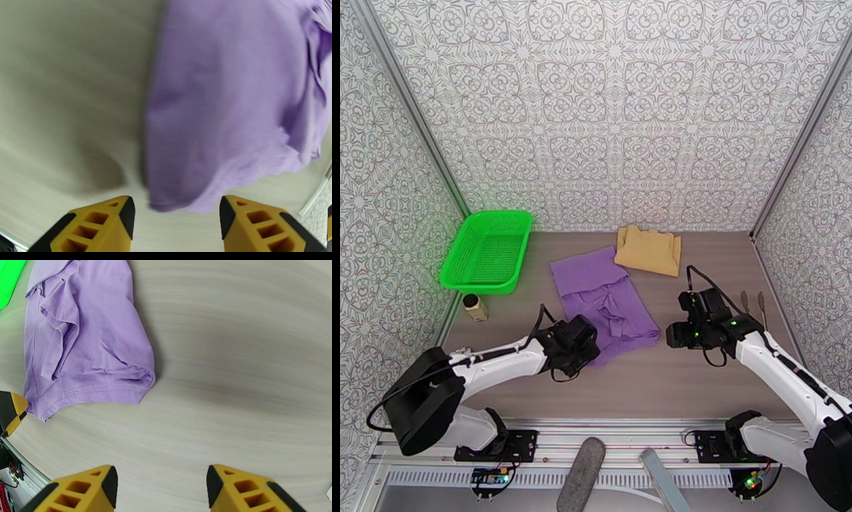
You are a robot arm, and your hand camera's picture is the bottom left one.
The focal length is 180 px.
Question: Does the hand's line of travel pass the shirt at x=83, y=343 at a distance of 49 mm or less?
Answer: No.

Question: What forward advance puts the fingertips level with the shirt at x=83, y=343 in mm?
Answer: 154 mm.

